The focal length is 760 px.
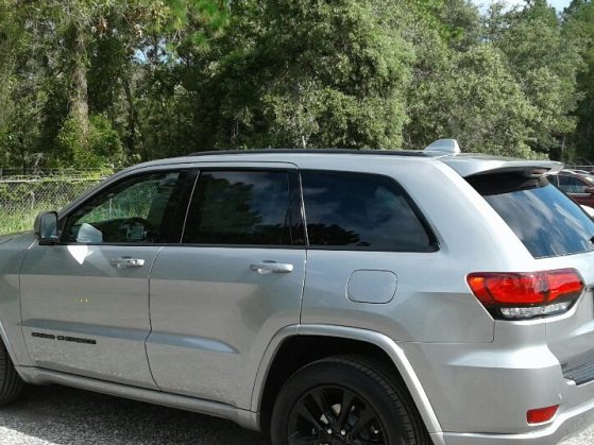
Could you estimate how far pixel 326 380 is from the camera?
365 cm

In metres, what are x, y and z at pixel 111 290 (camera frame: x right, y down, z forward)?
(-1.11, 0.41, 4.50)

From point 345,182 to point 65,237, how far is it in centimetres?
198

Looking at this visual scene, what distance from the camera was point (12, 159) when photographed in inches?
1142

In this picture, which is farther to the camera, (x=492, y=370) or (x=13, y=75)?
(x=13, y=75)

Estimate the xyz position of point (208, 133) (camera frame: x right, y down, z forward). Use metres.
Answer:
(-3.57, -3.61, 30.79)

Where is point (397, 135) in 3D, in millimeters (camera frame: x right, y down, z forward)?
(3426, -2955, 25930)

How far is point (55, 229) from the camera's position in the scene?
15.9 ft

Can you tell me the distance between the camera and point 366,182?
153 inches

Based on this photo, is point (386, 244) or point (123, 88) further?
point (123, 88)

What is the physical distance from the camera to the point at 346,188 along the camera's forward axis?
3.93 metres

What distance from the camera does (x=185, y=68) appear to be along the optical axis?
1234 inches

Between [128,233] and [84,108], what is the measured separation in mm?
22837

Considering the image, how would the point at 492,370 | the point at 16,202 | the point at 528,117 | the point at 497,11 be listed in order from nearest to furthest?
the point at 492,370, the point at 16,202, the point at 528,117, the point at 497,11

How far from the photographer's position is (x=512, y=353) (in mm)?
3341

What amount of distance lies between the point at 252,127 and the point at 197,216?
2365cm

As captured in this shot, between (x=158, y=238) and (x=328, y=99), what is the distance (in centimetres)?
2067

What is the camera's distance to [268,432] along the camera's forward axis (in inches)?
189

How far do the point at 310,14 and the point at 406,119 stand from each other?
196 inches

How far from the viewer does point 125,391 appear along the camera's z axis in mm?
4521

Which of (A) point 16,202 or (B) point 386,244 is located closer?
(B) point 386,244

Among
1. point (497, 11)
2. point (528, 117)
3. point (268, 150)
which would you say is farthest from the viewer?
point (497, 11)

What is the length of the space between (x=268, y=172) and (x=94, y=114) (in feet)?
95.4
